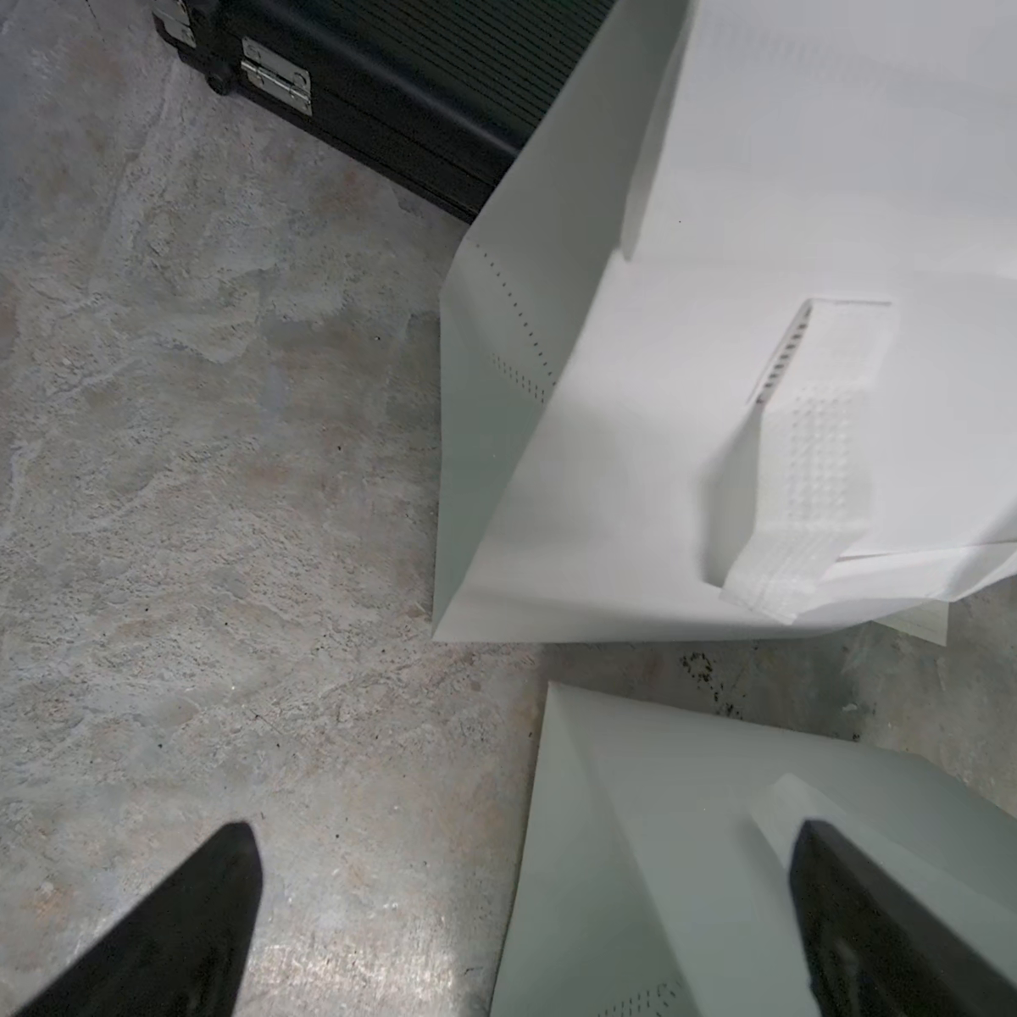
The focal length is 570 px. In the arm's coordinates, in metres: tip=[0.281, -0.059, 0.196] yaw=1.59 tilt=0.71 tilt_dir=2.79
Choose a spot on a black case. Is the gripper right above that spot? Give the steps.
Black case: at (424, 82)
Where the gripper would land: (408, 704)
Offset right in the image ≈ -0.007 m (measured in the arm's xy plane; from this camera angle, the point appears right of the landing spot)
Offset up in the image ≈ 0.263 m
Image right, in the arm's axes = (cos(yaw), sin(yaw)) = (cos(1.59), sin(1.59)) = (-0.019, 1.000)
Image up, in the arm's axes = (-sin(yaw), cos(yaw)) = (-1.000, -0.019)
Move = offset right × image right + offset up × image up = -0.007 × (-0.019, 1.000) + 0.263 × (-1.000, -0.019) = (-0.263, -0.012) m
Goal = tip + move = (0.281, -0.059) + (-0.263, -0.012) = (0.018, -0.071) m
Distance to move = √((-0.263)² + (-0.012)²) = 0.263 m
Lined up (within 0.02 m)? 0.263 ≥ 0.02, so no
